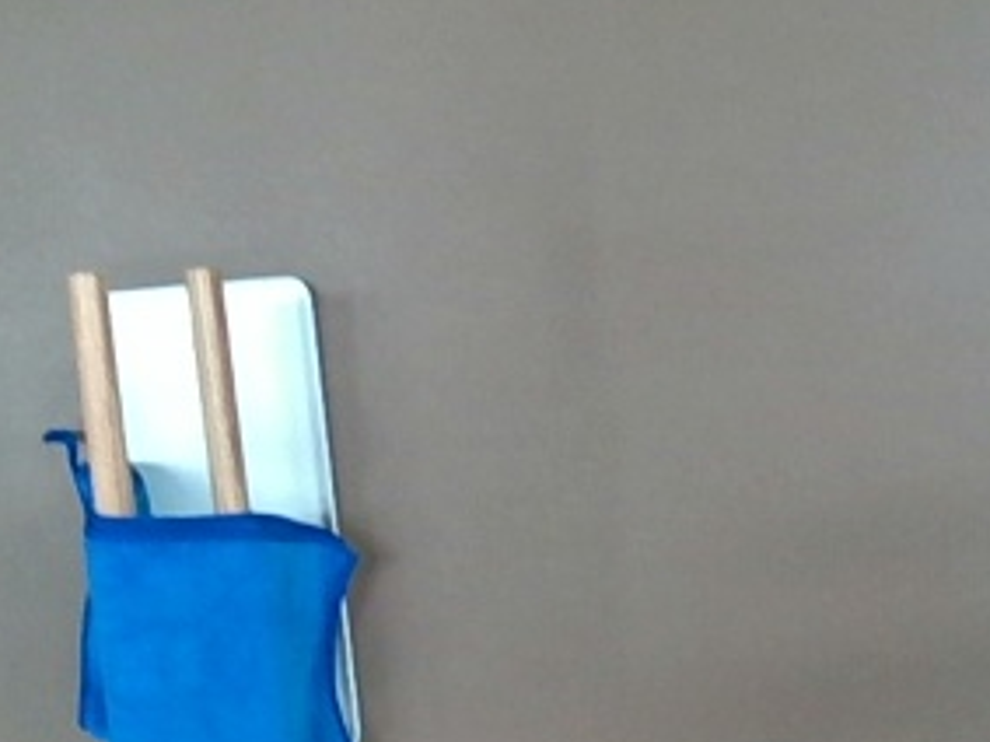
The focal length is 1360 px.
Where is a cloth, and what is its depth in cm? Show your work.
Position in the image: (215, 610)
Opposite edges: (82, 660), (335, 632)
Size in pixels = √((335 - 82)² + (660 - 632)²) = 255 px
Actual size ≈ 11.0 cm
Depth = focal length · actual size / size in pixels = 1360 · 11.0 / 255 = 58.7 cm
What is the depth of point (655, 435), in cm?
69.2
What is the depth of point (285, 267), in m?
0.672
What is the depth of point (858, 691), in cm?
71.0
